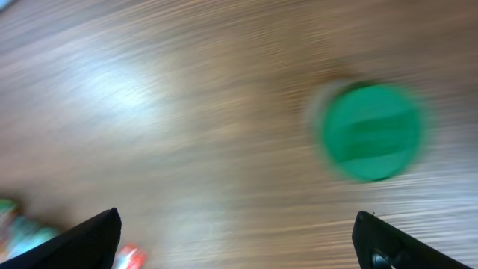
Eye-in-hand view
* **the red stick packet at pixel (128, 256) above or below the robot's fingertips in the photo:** Below.
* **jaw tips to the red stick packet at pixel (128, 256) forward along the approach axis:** 15.8 centimetres.
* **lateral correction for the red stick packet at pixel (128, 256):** Left.
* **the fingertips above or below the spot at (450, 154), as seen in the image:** Below.
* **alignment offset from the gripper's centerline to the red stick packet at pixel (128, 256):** 15.0 centimetres left, 22.0 centimetres down.
